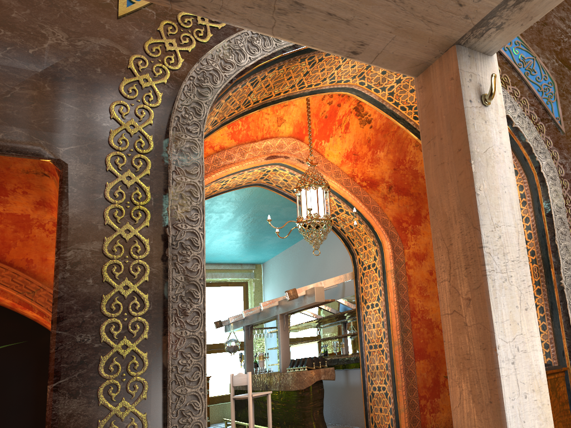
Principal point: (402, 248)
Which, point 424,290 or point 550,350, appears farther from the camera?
point 424,290

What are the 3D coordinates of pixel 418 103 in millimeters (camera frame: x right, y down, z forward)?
(63, -566, 1863)

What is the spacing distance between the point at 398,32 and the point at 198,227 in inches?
78.6

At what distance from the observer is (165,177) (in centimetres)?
308

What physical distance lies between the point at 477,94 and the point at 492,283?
2.26 ft

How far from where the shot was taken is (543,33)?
6094 millimetres

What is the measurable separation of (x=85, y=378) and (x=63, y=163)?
1250mm

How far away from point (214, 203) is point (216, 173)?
2560 millimetres

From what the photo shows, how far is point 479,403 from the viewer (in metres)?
1.52

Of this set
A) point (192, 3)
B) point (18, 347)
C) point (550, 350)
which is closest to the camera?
point (192, 3)

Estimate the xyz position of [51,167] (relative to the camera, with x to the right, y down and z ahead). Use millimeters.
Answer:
(-2067, -476, 2806)

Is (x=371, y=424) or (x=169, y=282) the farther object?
(x=371, y=424)

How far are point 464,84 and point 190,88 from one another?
2323 mm

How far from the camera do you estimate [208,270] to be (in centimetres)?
1374

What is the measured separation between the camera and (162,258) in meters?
2.96

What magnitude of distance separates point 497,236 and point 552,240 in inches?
153

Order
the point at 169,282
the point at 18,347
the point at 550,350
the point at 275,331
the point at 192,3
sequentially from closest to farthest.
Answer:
the point at 192,3 → the point at 169,282 → the point at 550,350 → the point at 18,347 → the point at 275,331

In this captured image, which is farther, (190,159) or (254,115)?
(254,115)

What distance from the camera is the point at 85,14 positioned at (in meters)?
3.03

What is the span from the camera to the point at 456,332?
1.63m

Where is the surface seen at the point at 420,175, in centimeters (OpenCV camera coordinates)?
(34, -132, 860)

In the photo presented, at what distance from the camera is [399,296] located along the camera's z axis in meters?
7.80

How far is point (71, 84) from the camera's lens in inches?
114
